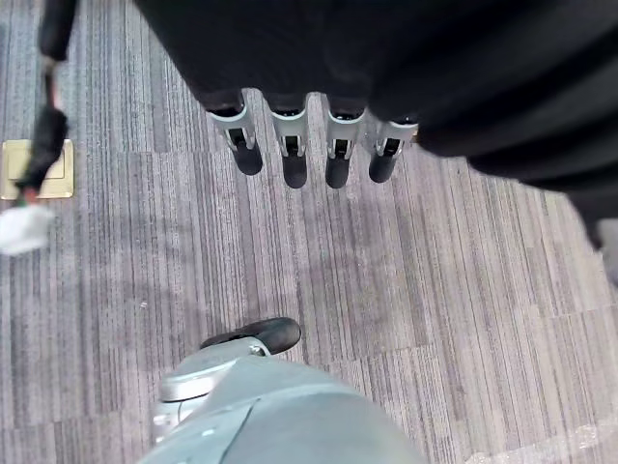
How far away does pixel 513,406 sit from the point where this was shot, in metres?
0.678 metres
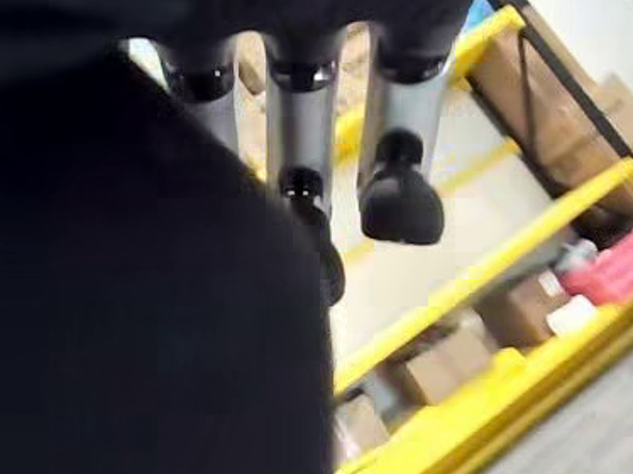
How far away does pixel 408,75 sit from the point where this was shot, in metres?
0.121 metres
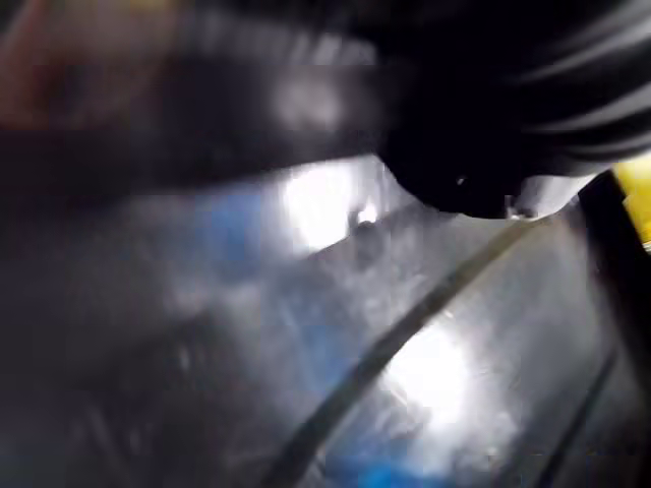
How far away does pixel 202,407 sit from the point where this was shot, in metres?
0.098 metres
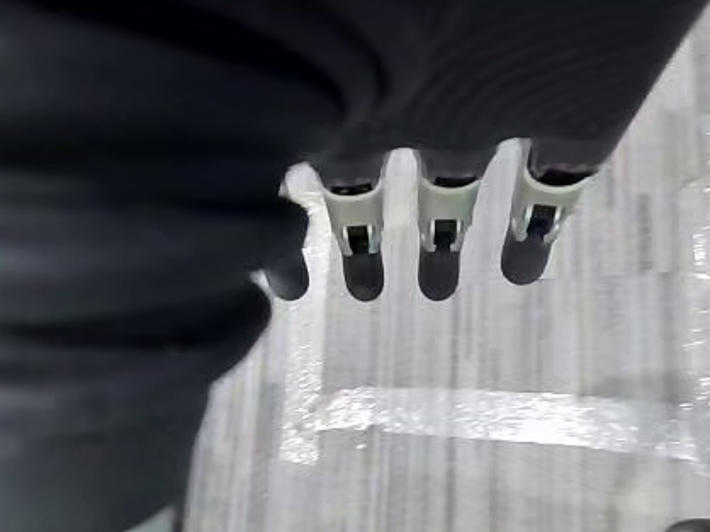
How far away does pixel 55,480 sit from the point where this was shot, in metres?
0.111 metres
